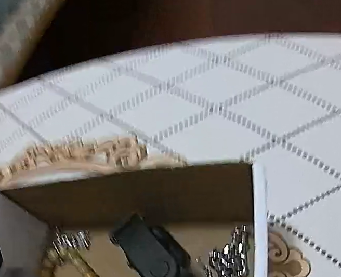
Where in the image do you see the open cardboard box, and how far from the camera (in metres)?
(258, 262), 0.126 metres

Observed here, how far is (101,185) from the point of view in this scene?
0.615 ft

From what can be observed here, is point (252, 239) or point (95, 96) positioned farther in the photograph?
point (95, 96)

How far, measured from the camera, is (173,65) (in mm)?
333

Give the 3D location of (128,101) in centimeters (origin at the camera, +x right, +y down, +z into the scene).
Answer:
(-4.1, -3.8, 31.8)

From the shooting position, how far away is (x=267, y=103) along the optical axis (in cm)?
27.0

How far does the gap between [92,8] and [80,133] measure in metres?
1.397

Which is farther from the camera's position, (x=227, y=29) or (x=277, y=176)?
(x=227, y=29)

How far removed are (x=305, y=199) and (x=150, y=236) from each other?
11.6 centimetres

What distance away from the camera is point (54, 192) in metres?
0.199

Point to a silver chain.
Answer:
(227,272)

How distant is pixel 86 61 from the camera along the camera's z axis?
120.5 cm

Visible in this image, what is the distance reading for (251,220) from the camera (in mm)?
207

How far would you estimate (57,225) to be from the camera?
9.59 inches

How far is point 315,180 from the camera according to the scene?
0.216m

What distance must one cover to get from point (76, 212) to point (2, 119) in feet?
0.763

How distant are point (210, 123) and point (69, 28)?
4.513 ft

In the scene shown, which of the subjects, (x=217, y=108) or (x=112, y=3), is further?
(x=112, y=3)

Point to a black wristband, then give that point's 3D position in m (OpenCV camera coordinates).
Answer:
(153, 259), at (-0.009, 0.062, 0.156)

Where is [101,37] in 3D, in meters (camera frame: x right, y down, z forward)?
(-0.283, -0.437, 1.291)
